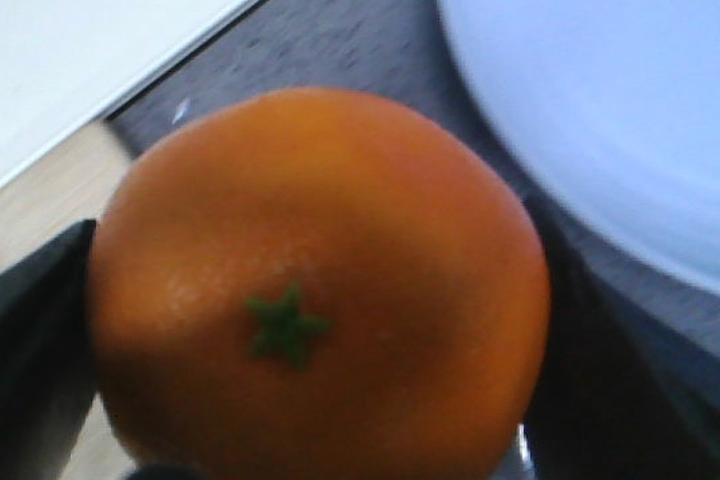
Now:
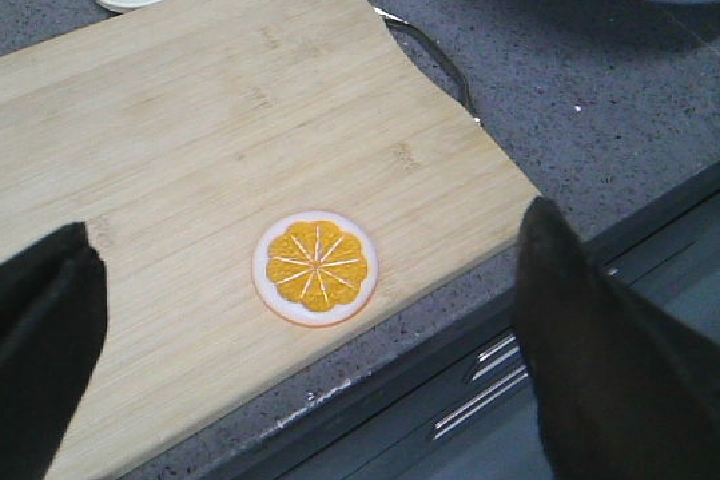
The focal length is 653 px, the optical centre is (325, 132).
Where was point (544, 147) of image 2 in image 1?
out of view
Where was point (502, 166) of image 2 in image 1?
out of view
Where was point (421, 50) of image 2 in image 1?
hidden
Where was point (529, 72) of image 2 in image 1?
hidden
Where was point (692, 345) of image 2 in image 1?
on the gripper
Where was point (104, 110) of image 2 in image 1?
out of view
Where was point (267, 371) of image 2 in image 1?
out of view
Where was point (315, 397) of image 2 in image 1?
out of view
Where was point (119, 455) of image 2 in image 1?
out of view
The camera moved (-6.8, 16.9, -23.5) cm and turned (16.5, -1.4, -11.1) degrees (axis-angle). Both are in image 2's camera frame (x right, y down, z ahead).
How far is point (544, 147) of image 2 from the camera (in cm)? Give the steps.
Same point in image 1: out of view, so can't triangulate
Estimated depth ≈ 36.8 cm
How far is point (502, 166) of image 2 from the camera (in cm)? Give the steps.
Same point in image 1: out of view, so can't triangulate
Estimated depth ≈ 34.3 cm
